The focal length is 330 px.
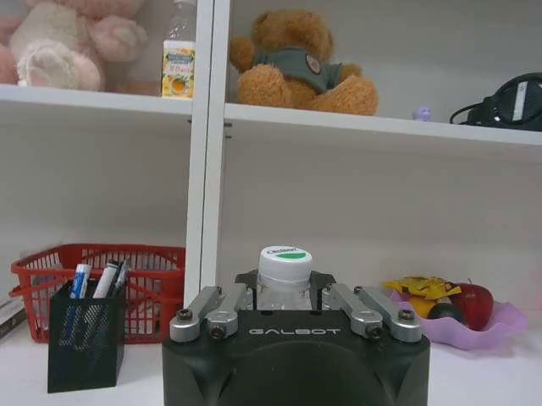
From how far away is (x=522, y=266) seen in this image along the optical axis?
728mm

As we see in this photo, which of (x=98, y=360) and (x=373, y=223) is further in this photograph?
(x=373, y=223)

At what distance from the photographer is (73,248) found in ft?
1.97

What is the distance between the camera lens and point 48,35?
0.46 m

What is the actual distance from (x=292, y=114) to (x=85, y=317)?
33.9 centimetres

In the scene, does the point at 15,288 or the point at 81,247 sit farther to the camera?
the point at 81,247

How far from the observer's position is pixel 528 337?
0.59m

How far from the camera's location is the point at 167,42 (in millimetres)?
417

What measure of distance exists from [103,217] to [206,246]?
0.32 metres

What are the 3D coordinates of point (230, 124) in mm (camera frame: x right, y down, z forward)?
(-49, -110, 449)

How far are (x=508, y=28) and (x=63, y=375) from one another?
3.167 feet

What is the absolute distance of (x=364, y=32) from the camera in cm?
64.5

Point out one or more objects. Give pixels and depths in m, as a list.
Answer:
- black holder [83, 337]: 0.375 m

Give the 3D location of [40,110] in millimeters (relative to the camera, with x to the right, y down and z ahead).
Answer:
(-292, -123, 424)

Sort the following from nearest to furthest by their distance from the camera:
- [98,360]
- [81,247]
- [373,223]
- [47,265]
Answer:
[98,360] → [47,265] → [81,247] → [373,223]

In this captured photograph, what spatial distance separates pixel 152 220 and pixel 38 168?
0.22m

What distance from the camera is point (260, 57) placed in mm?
533

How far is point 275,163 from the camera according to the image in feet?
2.13
